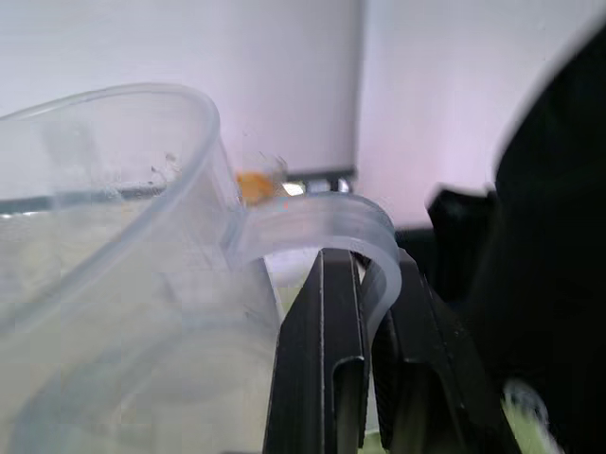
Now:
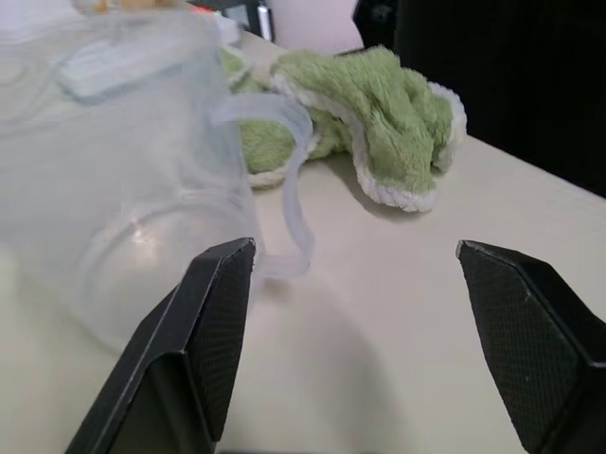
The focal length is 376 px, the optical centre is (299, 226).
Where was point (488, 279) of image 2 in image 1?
on the gripper
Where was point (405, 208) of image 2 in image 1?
out of view
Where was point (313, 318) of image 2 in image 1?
out of view
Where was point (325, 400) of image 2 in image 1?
out of view
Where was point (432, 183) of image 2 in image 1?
out of view
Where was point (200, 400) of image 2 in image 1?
on the gripper
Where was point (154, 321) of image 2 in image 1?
on the gripper
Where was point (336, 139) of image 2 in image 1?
out of view
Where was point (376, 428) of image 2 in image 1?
out of view
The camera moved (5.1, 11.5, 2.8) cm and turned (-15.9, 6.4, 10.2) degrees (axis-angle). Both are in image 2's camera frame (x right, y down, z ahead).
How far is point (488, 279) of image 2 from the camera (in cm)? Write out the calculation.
Match in image 1: it moves with the camera, so can't triangulate
Depth ≈ 8.4 cm
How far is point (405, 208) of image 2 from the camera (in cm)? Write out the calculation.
Match in image 1: out of view, so can't triangulate
Depth ≈ 19.6 cm
